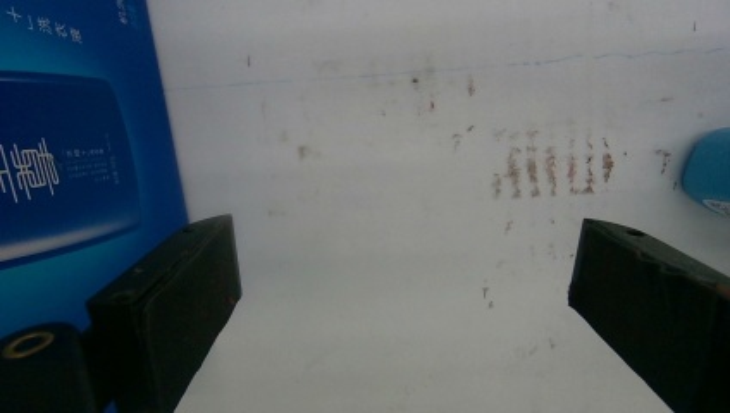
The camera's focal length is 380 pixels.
**Could you check if the spot at pixel [403, 396] is closer to the camera than 500 millimetres? True or false?**
True

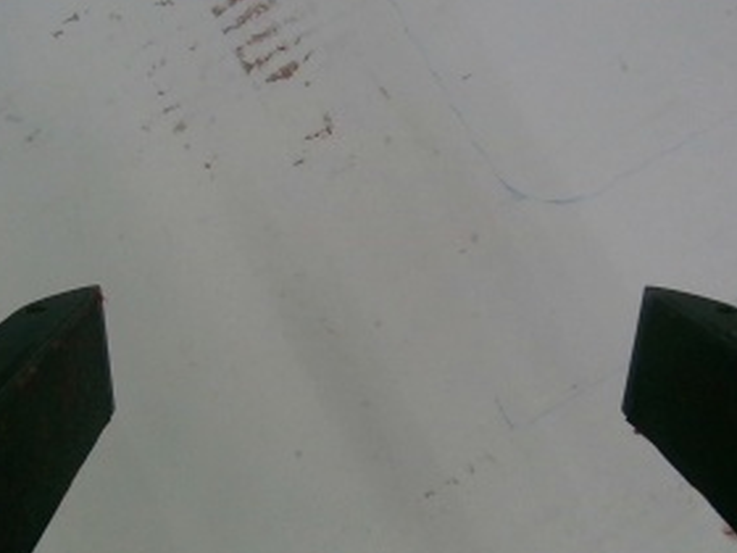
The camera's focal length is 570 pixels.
**Could you check if the spot at pixel [96, 417] is closer to the camera than 200 millimetres? True or false?**
True

